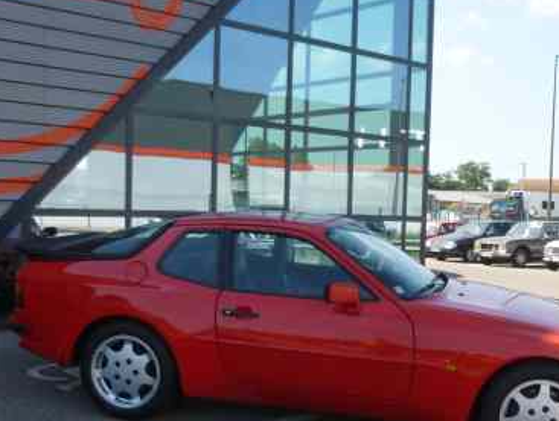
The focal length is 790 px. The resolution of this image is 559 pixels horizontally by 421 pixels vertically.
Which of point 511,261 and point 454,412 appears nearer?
point 454,412

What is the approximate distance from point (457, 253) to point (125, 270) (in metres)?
24.0

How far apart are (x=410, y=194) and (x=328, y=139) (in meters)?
2.05

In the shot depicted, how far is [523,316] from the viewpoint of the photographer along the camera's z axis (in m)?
4.46

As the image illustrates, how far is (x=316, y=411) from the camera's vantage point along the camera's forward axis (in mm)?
4700

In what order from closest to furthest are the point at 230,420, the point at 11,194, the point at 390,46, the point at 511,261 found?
1. the point at 230,420
2. the point at 11,194
3. the point at 390,46
4. the point at 511,261

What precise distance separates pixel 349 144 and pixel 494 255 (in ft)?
52.8

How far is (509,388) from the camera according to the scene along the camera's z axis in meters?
4.25

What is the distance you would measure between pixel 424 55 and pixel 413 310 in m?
9.66

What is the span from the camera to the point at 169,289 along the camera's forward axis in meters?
4.99

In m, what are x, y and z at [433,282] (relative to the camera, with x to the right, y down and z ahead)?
(1.01, 0.47, 5.13)

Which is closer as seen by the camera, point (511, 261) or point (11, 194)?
point (11, 194)

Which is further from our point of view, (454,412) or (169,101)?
(169,101)

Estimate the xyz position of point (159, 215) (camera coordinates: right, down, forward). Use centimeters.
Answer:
(-149, 8, 1004)

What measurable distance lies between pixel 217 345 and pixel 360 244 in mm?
1112

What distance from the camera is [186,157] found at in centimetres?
1030

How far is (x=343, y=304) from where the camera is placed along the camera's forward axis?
14.8 feet

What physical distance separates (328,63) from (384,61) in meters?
1.31

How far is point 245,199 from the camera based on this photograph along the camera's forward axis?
10905 mm

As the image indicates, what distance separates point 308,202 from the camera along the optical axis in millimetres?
11598

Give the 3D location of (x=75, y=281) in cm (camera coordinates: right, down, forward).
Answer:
(-133, 47, 526)

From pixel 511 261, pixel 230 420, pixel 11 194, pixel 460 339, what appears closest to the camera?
pixel 460 339

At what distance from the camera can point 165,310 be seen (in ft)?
16.2
